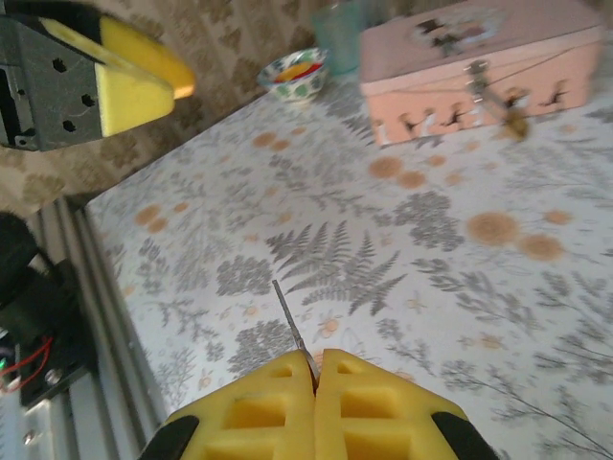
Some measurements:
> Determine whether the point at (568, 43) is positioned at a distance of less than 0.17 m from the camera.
No
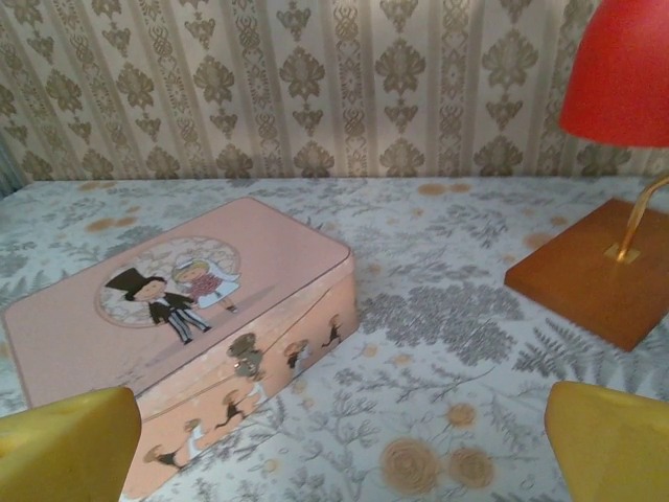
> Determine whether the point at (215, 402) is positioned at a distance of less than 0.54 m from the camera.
Yes
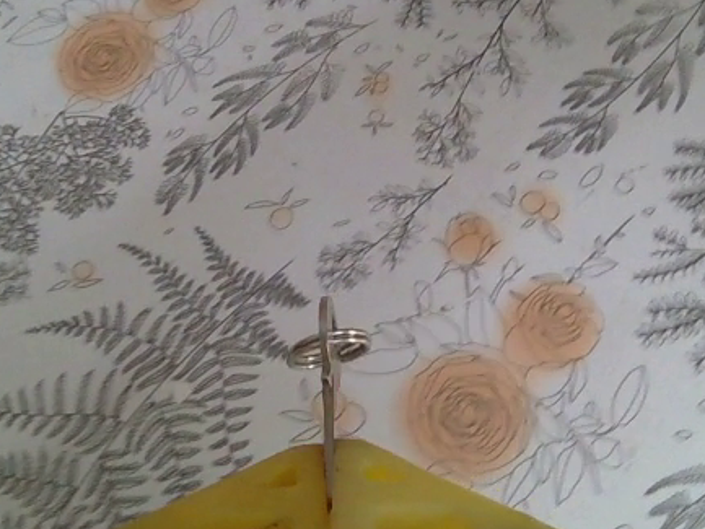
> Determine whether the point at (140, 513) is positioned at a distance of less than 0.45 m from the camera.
Yes
